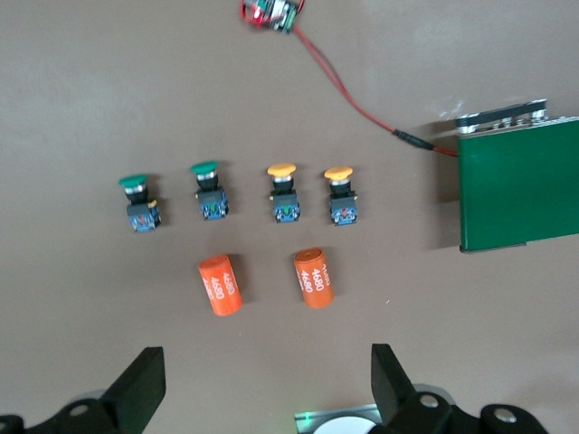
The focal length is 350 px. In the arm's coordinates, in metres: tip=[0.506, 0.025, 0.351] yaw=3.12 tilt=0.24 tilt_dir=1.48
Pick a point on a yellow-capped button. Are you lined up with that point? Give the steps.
Yellow-capped button: at (278, 171)
Spot straight below the gripper: (288, 186)
Gap right in the image ≈ -0.014 m
Gap up in the image ≈ 0.022 m
Image right, in the arm's axes = (cos(yaw), sin(yaw)) = (cos(3.12), sin(3.12)) = (-1.000, 0.022)
Image up, in the arm's axes = (-sin(yaw), cos(yaw)) = (-0.022, -1.000)
Move = gap right × image right + gap up × image up = -0.014 × (-1.000, 0.022) + 0.022 × (-0.022, -1.000) = (0.014, -0.022) m
Goal = tip + move = (0.506, 0.025) + (0.014, -0.022) = (0.520, 0.003) m
Length of the move = √(0.014² + (-0.022)²) = 0.026 m
Lined up (within 0.02 m)? 0.026 ≥ 0.02, so no
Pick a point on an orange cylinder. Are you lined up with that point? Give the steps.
Orange cylinder: at (215, 270)
Spot straight below the gripper: (288, 186)
Gap right in the image ≈ -0.107 m
Gap up in the image ≈ -0.118 m
Image right, in the arm's axes = (cos(yaw), sin(yaw)) = (cos(3.12), sin(3.12)) = (-1.000, 0.022)
Image up, in the arm's axes = (-sin(yaw), cos(yaw)) = (-0.022, -1.000)
Move = gap right × image right + gap up × image up = -0.107 × (-1.000, 0.022) + (-0.118) × (-0.022, -1.000) = (0.110, 0.116) m
Goal = tip + move = (0.506, 0.025) + (0.110, 0.116) = (0.616, 0.141) m
Length of the move = √(0.110² + 0.116²) = 0.160 m
Lined up (within 0.02 m)? 0.160 ≥ 0.02, so no
